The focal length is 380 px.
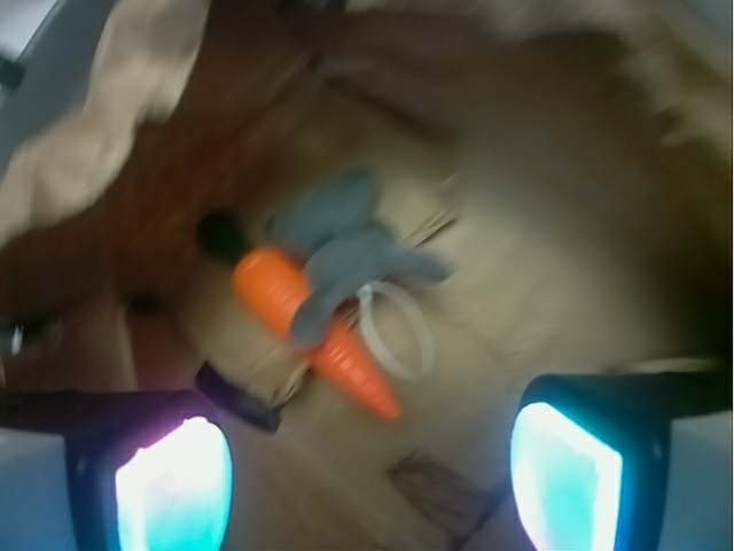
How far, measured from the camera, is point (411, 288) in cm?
21.4

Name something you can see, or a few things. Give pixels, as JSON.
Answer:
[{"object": "grey bunny", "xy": [344, 247]}]
